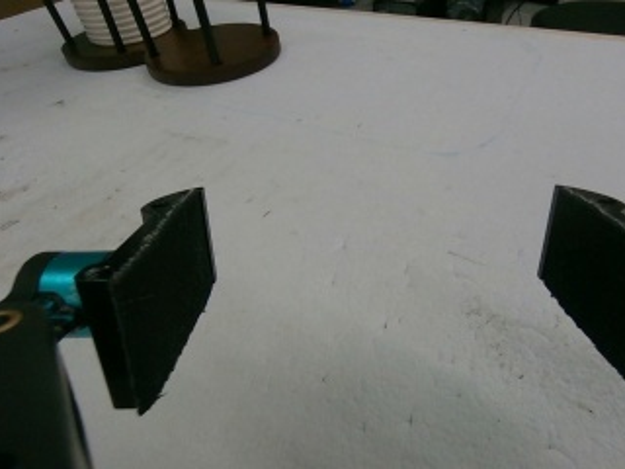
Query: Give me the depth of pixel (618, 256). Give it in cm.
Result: 7.8 cm
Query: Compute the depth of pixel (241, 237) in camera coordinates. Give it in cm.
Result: 19.0 cm
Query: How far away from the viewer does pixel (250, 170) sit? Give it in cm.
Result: 22.7 cm
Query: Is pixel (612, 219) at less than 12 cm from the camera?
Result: yes
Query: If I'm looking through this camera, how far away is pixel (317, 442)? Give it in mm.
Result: 122 mm
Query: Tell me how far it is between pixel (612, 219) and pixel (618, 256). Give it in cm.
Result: 0.8 cm
